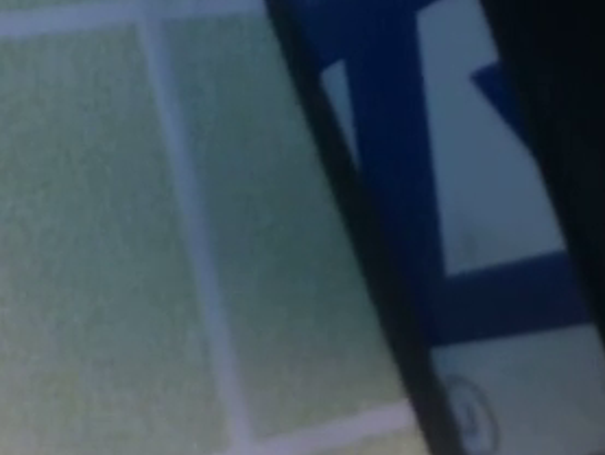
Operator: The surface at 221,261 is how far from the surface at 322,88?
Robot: 0.021 metres.
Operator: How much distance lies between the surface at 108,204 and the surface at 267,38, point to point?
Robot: 0.026 metres.
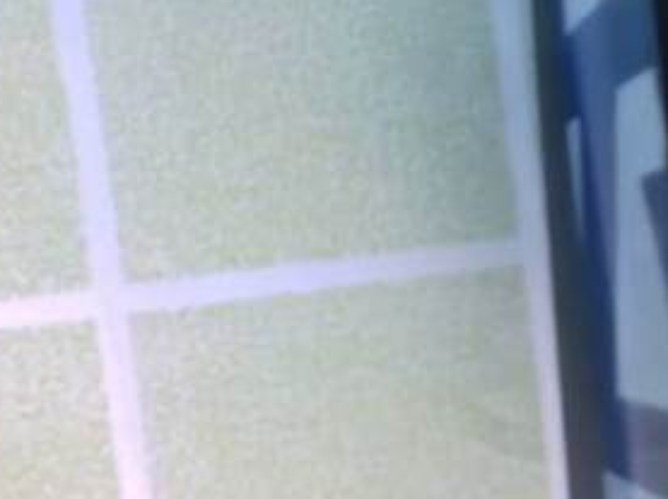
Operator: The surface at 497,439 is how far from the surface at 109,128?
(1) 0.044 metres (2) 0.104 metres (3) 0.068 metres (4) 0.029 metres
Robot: (1)
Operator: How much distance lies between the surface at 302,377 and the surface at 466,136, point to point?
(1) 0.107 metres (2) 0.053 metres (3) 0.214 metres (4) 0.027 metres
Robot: (4)
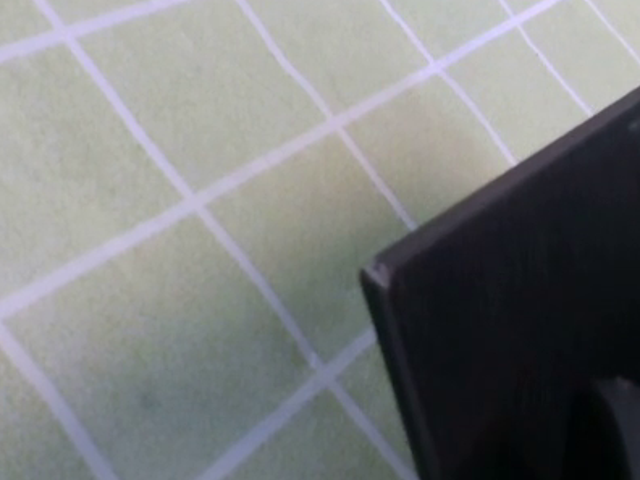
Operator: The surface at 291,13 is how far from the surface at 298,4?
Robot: 0.005 metres.
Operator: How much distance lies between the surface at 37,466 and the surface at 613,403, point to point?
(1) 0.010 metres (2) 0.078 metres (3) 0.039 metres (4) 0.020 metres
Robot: (2)
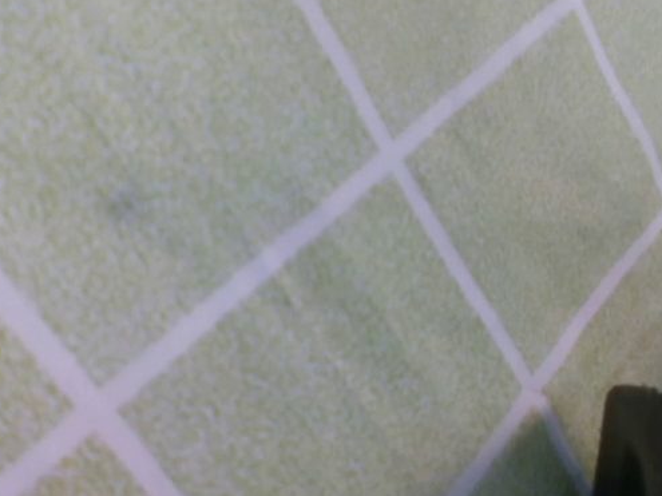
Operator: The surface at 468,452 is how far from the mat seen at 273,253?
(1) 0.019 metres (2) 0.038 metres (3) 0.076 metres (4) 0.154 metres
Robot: (2)
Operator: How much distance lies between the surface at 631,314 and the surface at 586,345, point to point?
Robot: 0.012 metres.
